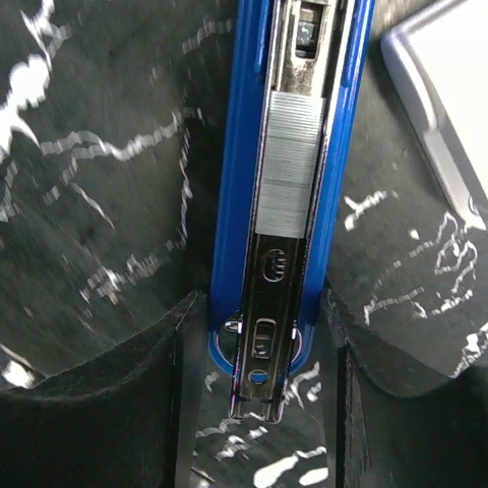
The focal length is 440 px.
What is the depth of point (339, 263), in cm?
14.6
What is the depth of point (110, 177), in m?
0.133
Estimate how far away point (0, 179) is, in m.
0.133
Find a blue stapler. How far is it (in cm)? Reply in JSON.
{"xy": [302, 38], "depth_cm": 9.0}
